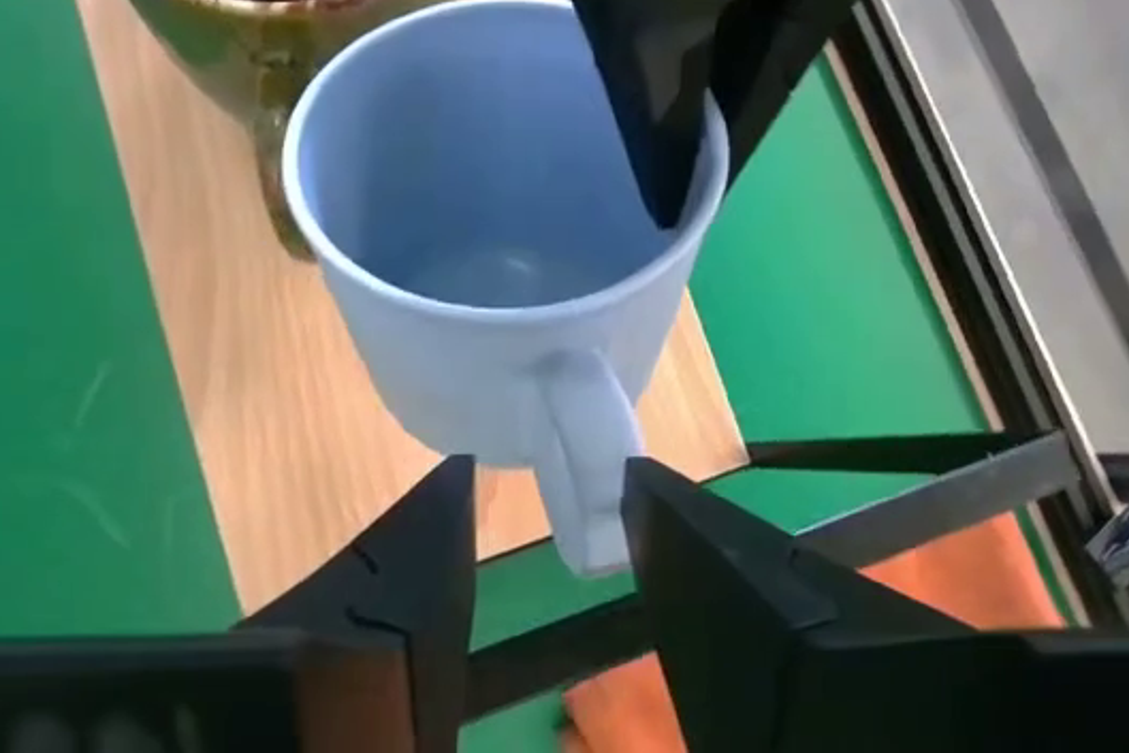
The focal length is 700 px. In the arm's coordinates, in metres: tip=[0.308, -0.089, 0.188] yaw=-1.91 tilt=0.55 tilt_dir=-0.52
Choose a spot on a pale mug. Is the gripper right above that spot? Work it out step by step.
Pale mug: at (502, 269)
Spot straight below the gripper: (564, 488)
Offset right in the image ≈ -0.003 m
Offset up in the image ≈ 0.060 m
Image right, in the arm's axes = (cos(yaw), sin(yaw)) = (cos(-1.91), sin(-1.91)) = (-0.333, -0.943)
Image up, in the arm's axes = (-sin(yaw), cos(yaw)) = (0.943, -0.333)
Move = offset right × image right + offset up × image up = -0.003 × (-0.333, -0.943) + 0.060 × (0.943, -0.333) = (0.058, -0.017) m
Goal = tip + move = (0.308, -0.089) + (0.058, -0.017) = (0.366, -0.106) m
Distance to move = √(0.058² + (-0.017)²) = 0.060 m
Lined up (within 0.02 m)? 0.060 ≥ 0.02, so no
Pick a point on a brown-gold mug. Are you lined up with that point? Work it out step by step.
Brown-gold mug: at (252, 37)
Spot straight below the gripper: (564, 488)
Offset right in the image ≈ -0.065 m
Offset up in the image ≈ 0.103 m
Image right, in the arm's axes = (cos(yaw), sin(yaw)) = (cos(-1.91), sin(-1.91)) = (-0.333, -0.943)
Image up, in the arm's axes = (-sin(yaw), cos(yaw)) = (0.943, -0.333)
Move = offset right × image right + offset up × image up = -0.065 × (-0.333, -0.943) + 0.103 × (0.943, -0.333) = (0.119, 0.027) m
Goal = tip + move = (0.308, -0.089) + (0.119, 0.027) = (0.427, -0.062) m
Distance to move = √(0.119² + 0.027²) = 0.122 m
Lined up (within 0.02 m)? 0.122 ≥ 0.02, so no
